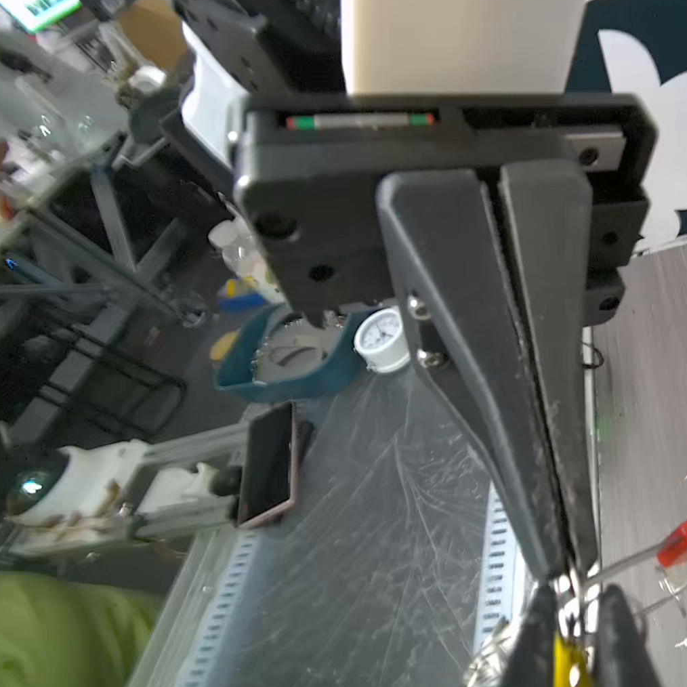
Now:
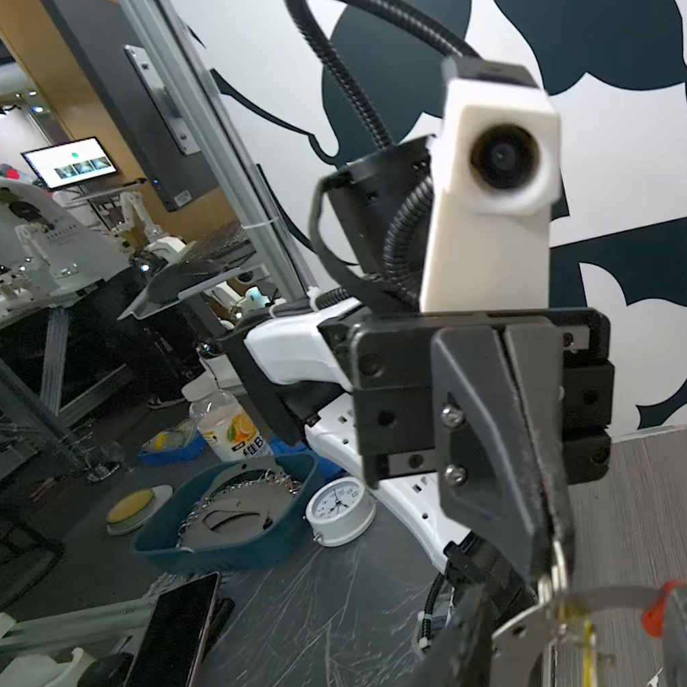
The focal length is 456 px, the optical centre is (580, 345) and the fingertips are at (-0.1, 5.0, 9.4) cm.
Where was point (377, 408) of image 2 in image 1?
[308, 263]
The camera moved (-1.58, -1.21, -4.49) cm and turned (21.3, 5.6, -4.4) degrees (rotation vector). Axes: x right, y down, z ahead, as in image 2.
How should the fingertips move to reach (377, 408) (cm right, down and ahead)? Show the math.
Match in image 1: (308, 263)
Lens distortion: small
Without the rotation = (308, 263) rotated by (-21.3, -5.6, 4.4) degrees = (246, 411)
Shift in x = 246 − 377 = -131 px
Pixels from centre = 246 − 580 = -334 px
Depth = (focal length × move right − pixels from centre × move ahead) / shift = (456 × (-1.58) − (-334) × (-4.49)) / (-131) = (-720.48 − 1499.66) / (-131) = -2220.14 / (-131) = 16.9 cm
Right of the camera ≈ -7.5 cm
Down from the camera ≈ 2.1 cm
Offset = (right, down, depth) − fingertips = (-7.5, 2.1, 16.9) − (-0.1, 5.0, 9.4) = (-7.4, -2.9, 7.5) cm
Between the fingers? no
